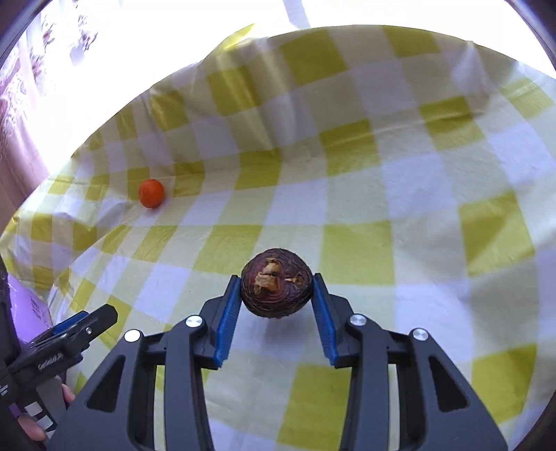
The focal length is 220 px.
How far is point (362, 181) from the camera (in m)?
0.193
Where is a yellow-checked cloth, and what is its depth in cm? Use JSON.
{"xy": [382, 215], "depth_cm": 16.8}
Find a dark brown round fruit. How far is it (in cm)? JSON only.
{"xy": [276, 288], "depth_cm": 10.6}
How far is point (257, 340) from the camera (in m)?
0.133
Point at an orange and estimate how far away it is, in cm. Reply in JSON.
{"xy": [151, 193], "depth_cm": 27.3}
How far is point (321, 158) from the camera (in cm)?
22.9
